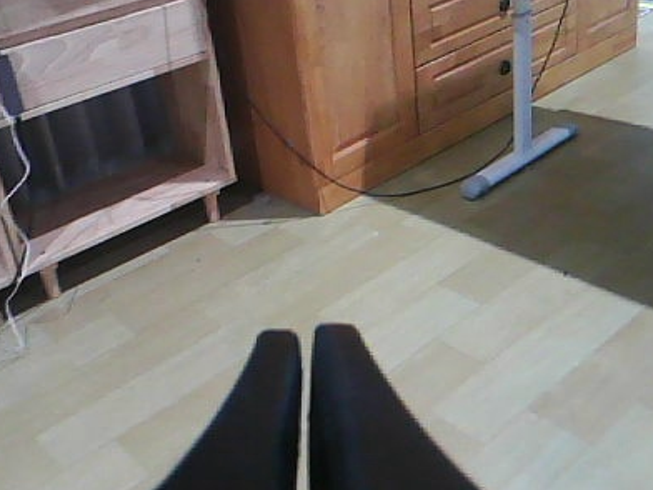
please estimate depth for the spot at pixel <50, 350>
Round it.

6 ft

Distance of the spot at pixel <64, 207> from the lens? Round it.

7 ft

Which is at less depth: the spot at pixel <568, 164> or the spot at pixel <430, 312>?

the spot at pixel <430, 312>

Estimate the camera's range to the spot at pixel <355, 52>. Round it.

7 ft

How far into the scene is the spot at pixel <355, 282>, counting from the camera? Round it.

6 ft

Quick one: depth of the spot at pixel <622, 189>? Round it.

7 ft

